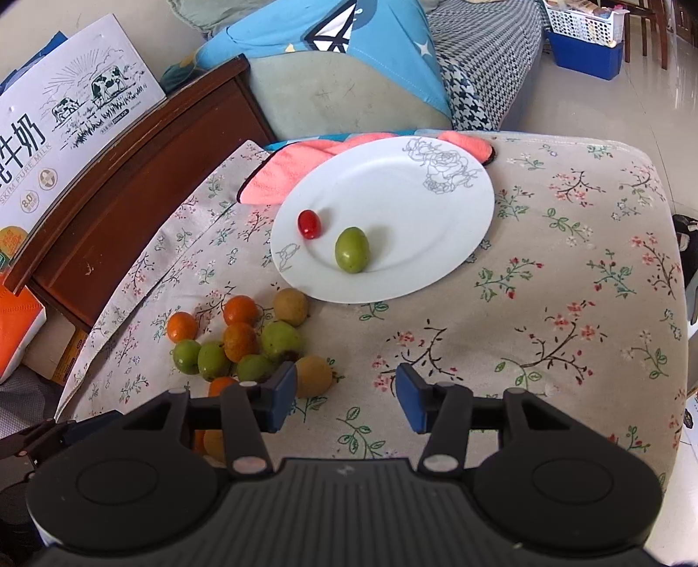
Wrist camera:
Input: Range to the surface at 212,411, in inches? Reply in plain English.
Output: The estimated depth of the surface at 212,411 from the camera is 3 in.
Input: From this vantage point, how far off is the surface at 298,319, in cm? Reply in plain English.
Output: In this image, the depth of the surface at 298,319 is roughly 24 cm.
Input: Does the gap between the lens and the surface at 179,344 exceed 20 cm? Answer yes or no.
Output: Yes
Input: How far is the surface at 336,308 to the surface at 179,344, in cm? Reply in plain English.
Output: The surface at 179,344 lies at a distance from the surface at 336,308 of about 14 cm.
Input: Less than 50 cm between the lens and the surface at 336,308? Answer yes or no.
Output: Yes
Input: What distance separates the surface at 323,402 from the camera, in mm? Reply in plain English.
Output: The surface at 323,402 lies at roughly 199 mm from the camera.
